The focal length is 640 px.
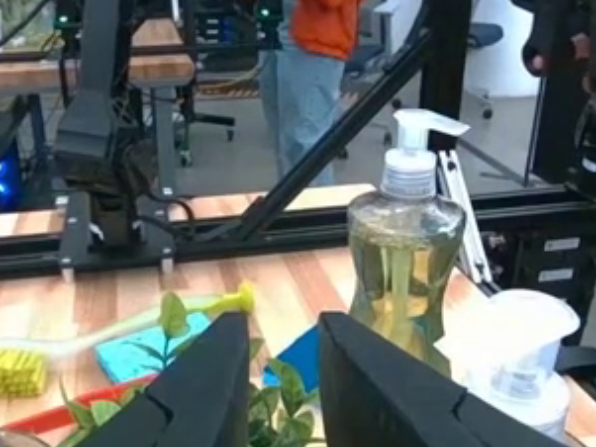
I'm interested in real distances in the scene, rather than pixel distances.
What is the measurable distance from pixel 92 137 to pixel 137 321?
0.19 meters

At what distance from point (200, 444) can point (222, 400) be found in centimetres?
1.0

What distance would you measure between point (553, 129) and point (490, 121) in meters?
0.76

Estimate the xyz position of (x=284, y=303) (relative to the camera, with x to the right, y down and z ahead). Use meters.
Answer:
(-0.015, 0.078, 0.629)

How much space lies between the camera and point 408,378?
80mm

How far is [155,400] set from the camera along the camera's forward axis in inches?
2.79

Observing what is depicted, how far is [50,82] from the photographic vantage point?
173.8 centimetres

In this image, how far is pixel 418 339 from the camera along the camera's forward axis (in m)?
0.38

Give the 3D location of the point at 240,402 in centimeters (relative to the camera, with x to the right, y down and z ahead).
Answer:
(-0.7, 2.2, 8.0)

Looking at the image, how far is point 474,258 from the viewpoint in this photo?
27.16 inches

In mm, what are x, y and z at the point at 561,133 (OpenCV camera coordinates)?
(1155, -399, 2982)

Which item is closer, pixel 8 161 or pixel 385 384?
pixel 385 384

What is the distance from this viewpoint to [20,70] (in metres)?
1.72

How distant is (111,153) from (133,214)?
8.6 cm

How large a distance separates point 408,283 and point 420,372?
28.5 cm

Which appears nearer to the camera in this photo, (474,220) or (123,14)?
(123,14)

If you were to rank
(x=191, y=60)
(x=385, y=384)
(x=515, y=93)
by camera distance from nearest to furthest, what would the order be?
(x=385, y=384) < (x=191, y=60) < (x=515, y=93)

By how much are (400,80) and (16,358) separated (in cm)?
46.5

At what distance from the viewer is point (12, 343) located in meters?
0.56

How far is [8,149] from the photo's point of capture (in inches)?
95.74

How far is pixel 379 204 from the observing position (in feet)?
1.17

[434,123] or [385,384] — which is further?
[434,123]

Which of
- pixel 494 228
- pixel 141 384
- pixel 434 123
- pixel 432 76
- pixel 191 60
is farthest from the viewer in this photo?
pixel 191 60
